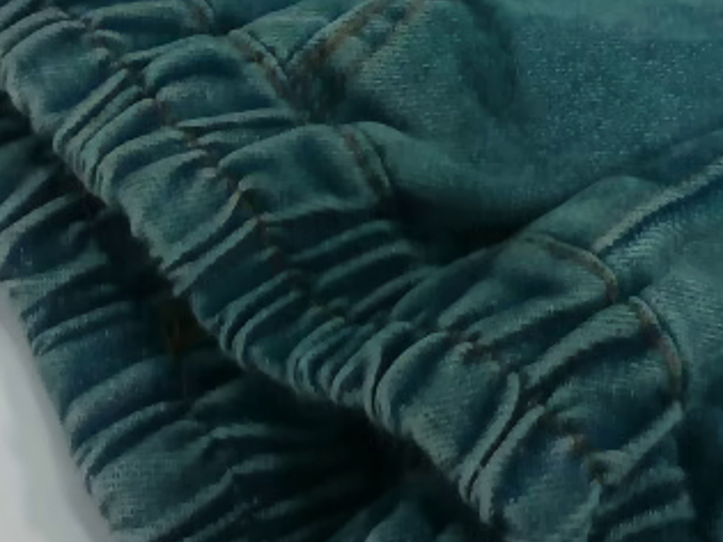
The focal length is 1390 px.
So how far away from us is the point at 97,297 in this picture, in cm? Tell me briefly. Relative to the camera, the point at 97,297 sits at a depth of 21.0 cm.
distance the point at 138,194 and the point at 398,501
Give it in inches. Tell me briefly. Measured in 3D, the distance from the point at 138,194 to the point at 398,501 is 2.2 in.
